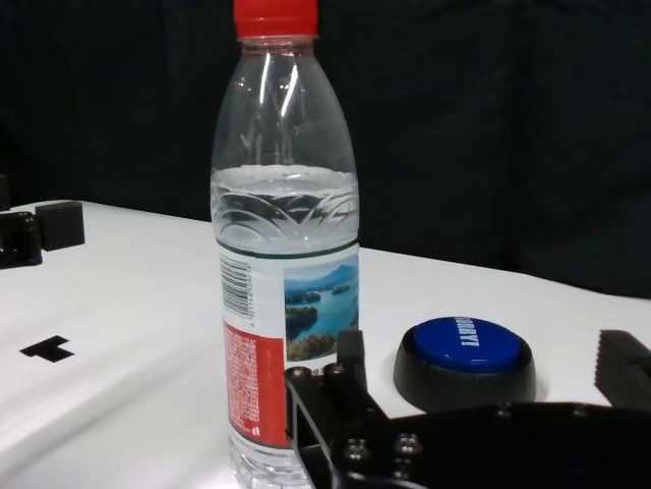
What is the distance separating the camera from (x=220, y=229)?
0.830ft

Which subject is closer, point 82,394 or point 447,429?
point 447,429

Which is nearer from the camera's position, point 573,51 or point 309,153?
point 309,153

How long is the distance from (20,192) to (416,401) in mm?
734

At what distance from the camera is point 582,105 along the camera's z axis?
20.66 inches

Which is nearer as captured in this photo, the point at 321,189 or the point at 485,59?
the point at 321,189

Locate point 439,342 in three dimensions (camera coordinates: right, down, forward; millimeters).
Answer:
(64, 55, 375)

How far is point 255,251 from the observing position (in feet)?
0.797

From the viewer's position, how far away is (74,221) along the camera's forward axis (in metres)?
0.348

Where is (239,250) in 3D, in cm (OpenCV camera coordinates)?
(-3.8, -0.1, 24.7)

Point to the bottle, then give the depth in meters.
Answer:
(287, 255), 0.241 meters

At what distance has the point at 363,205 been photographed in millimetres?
656

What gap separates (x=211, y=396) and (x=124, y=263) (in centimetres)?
28.5

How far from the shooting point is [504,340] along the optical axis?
15.00 inches

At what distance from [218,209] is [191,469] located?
14.4 cm

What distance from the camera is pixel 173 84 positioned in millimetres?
694

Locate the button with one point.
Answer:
(465,357)

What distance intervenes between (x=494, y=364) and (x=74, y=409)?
246 millimetres

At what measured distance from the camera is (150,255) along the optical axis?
645 mm
